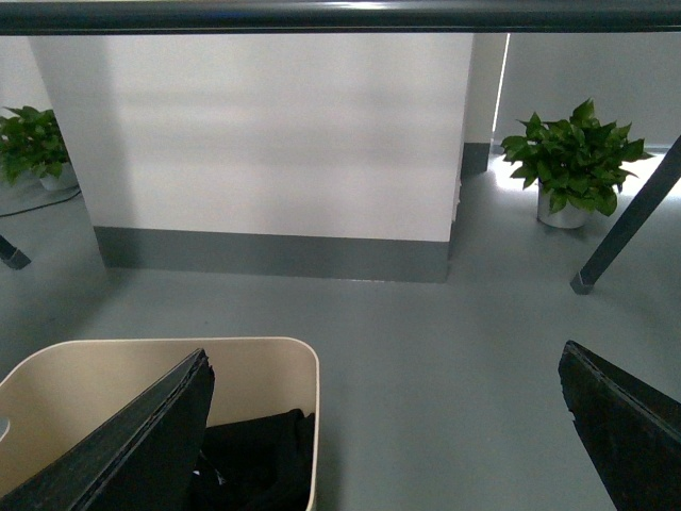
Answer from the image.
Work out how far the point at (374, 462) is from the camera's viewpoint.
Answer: around 63.5 cm
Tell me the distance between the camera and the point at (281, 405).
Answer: around 57.2 cm
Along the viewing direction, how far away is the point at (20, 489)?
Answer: around 6.1 cm
